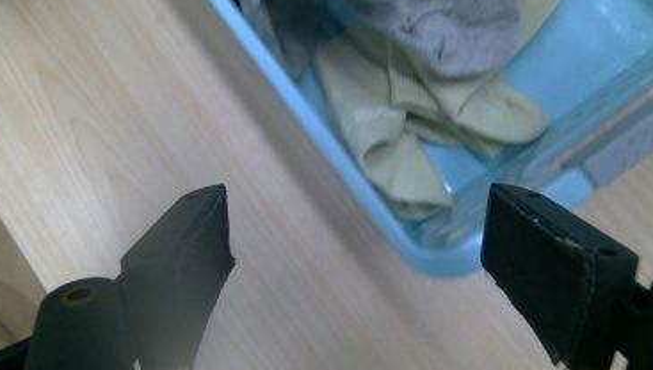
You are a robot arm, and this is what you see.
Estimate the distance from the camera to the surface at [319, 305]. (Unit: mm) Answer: 215
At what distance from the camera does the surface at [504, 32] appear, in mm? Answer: 192
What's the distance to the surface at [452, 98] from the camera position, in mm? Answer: 191
